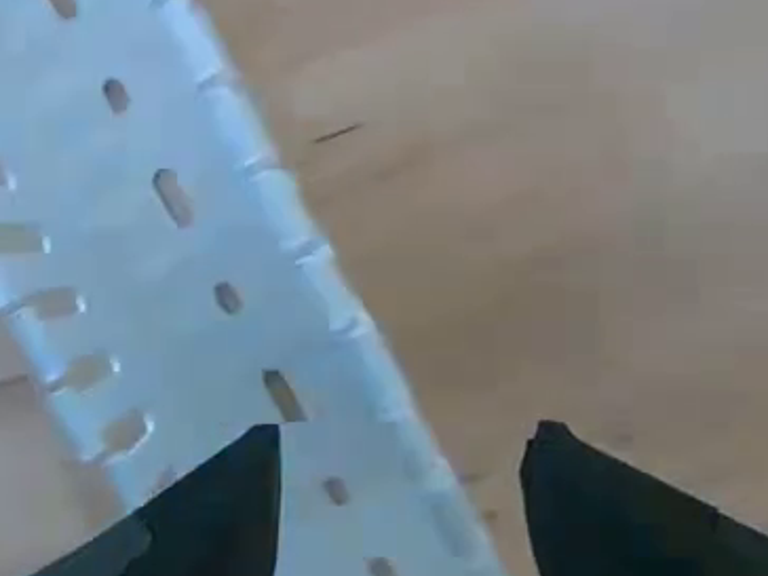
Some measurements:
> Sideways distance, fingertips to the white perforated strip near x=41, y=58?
left by 8 centimeters
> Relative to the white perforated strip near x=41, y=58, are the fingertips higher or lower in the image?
lower
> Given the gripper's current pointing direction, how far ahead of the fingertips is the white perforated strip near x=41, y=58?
7 centimeters
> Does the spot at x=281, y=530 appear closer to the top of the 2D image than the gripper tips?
no
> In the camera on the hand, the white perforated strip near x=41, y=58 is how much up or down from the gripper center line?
up by 6 centimeters
